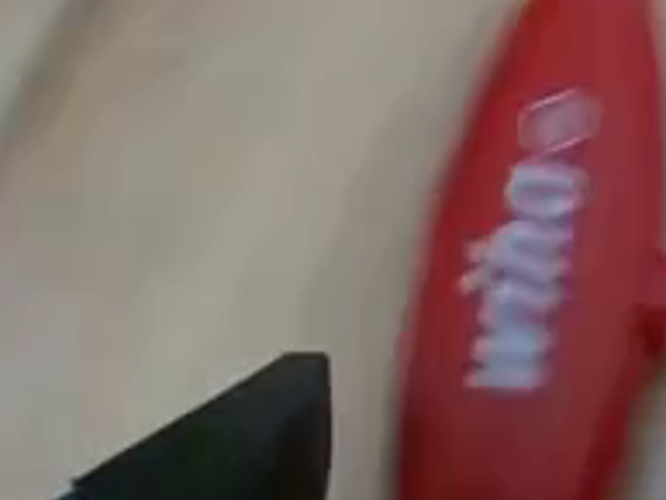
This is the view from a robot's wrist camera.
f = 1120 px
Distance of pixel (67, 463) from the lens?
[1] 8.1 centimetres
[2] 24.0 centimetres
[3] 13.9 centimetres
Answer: 3
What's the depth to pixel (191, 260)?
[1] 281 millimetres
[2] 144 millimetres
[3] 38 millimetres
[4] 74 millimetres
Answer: 2
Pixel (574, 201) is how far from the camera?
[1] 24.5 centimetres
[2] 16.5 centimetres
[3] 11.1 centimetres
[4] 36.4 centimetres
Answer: 3
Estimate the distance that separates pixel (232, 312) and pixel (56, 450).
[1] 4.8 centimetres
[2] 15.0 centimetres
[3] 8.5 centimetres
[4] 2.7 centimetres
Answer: 4
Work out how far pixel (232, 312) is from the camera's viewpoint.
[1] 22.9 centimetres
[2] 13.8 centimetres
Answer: 2
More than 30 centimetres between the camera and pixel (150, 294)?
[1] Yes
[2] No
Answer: 2
